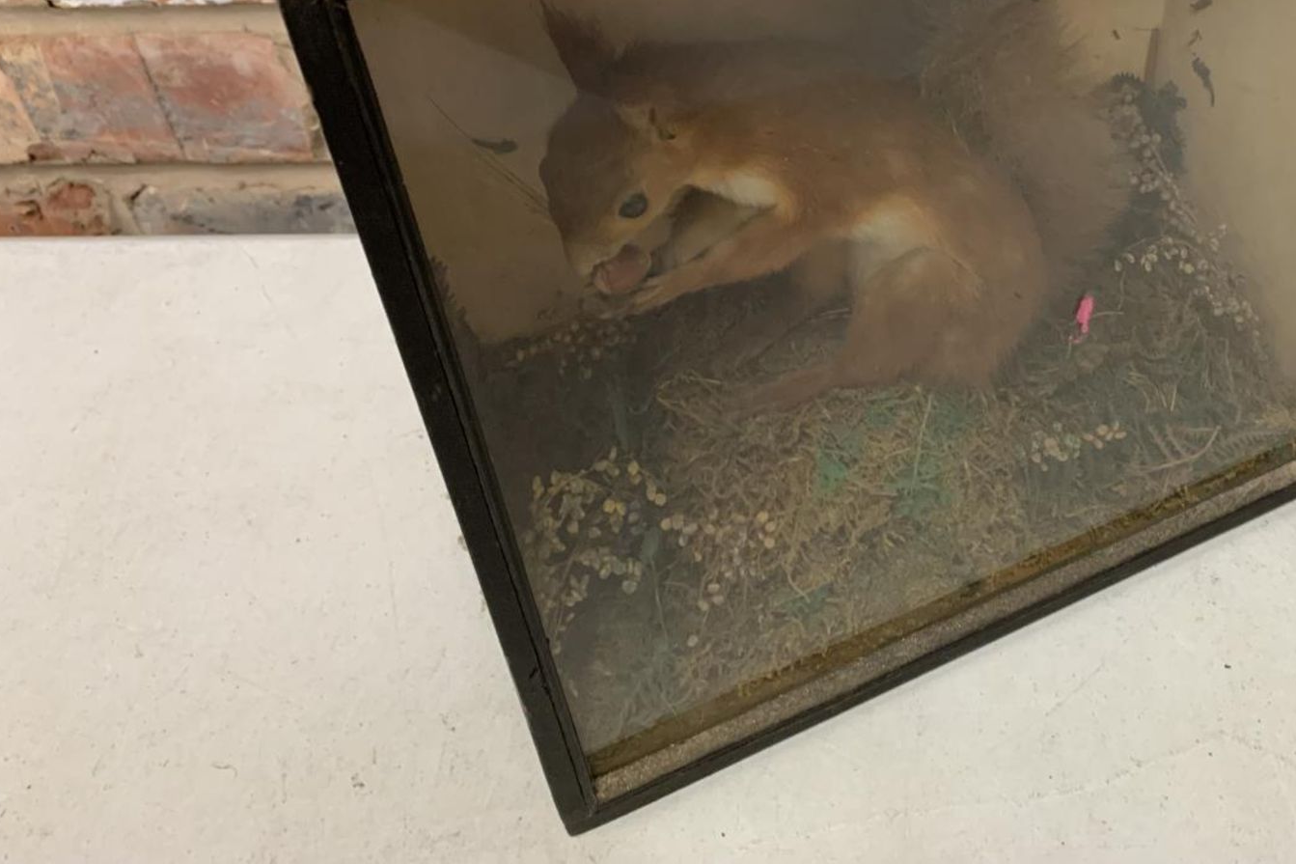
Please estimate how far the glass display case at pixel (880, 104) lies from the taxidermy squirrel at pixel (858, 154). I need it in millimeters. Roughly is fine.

roughly 20 millimeters

